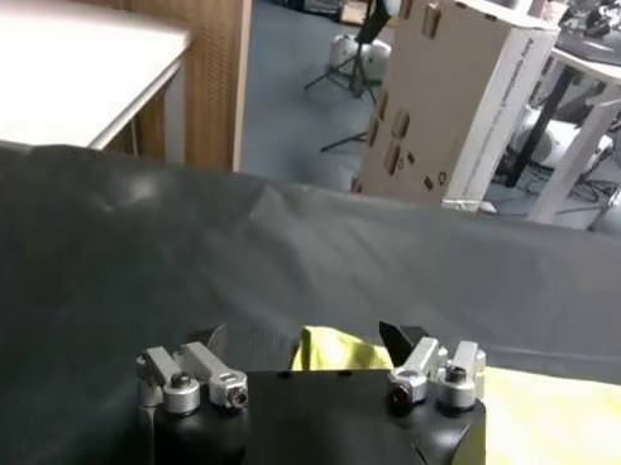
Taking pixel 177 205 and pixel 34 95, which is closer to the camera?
pixel 177 205

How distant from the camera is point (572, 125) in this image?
8.525 feet

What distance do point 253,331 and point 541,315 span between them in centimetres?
20.3

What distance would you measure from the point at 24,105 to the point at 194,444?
0.45 m

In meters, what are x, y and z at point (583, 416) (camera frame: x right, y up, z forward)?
(0.149, -0.100, 0.233)

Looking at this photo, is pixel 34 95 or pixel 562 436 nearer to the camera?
pixel 562 436

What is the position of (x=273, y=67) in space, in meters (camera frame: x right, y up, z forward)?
(-0.299, 1.327, 3.333)

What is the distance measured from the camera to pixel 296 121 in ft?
8.37

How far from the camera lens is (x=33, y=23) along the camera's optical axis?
659 millimetres

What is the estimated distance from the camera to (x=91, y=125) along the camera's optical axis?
17.27 inches

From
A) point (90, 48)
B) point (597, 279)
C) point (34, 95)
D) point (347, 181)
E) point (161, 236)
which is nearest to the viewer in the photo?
point (161, 236)

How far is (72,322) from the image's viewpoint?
0.22m

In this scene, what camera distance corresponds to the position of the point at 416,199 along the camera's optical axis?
127.2cm

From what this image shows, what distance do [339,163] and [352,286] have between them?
1.97m

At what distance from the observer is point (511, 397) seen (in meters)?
0.23

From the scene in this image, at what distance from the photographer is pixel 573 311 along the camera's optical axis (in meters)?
0.31

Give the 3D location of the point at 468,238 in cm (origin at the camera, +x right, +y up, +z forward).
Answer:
(13.3, -0.5, 35.9)

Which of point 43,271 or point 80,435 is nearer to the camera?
point 80,435

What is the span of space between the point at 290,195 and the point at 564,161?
4.342ft

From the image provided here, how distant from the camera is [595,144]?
1.30 meters

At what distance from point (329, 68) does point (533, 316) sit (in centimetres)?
360.5

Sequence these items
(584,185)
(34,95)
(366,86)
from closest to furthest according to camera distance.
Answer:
(34,95) → (584,185) → (366,86)

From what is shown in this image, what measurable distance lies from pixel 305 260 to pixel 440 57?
1052 millimetres
